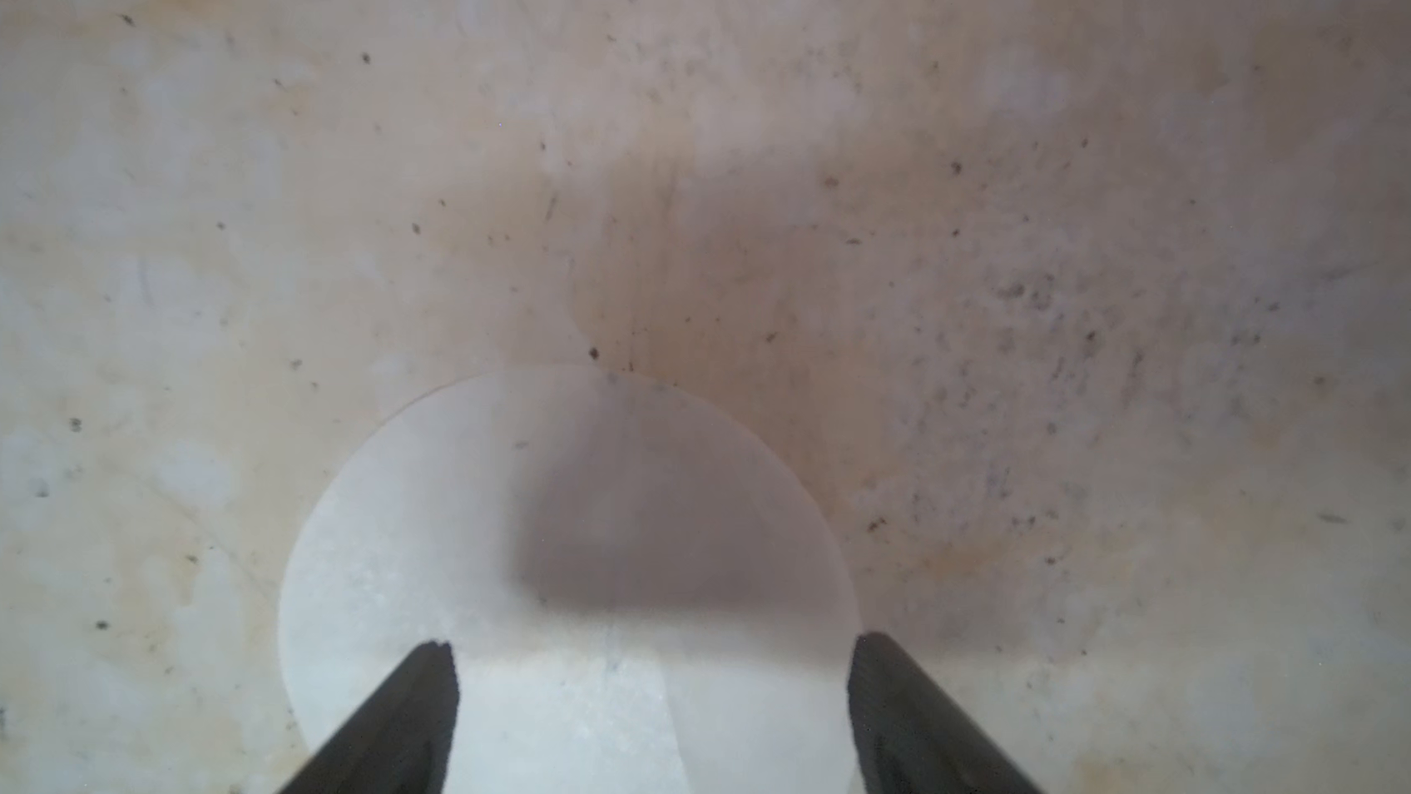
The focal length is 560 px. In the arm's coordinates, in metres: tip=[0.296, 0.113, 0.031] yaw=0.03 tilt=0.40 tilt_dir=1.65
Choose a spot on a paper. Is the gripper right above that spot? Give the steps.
Paper: pixel (568, 569)
Spot straight below the gripper: (653, 617)
Offset right in the picture ≈ -0.018 m
Offset up in the picture ≈ 0.010 m
Picture right, in the arm's axes = (cos(yaw), sin(yaw)) = (cos(0.03), sin(0.03)) = (1.000, 0.030)
Picture up, in the arm's axes = (-sin(yaw), cos(yaw)) = (-0.030, 1.000)
Move = offset right × picture right + offset up × picture up = -0.018 × (1.000, 0.030) + 0.010 × (-0.030, 1.000) = (-0.018, 0.009) m
Goal = tip + move = (0.296, 0.113) + (-0.018, 0.009) = (0.278, 0.122) m
Length of the move = √((-0.018)² + 0.009²) = 0.02012 m
Lined up (within 0.02 m)? 0.02012 ≥ 0.02, so no
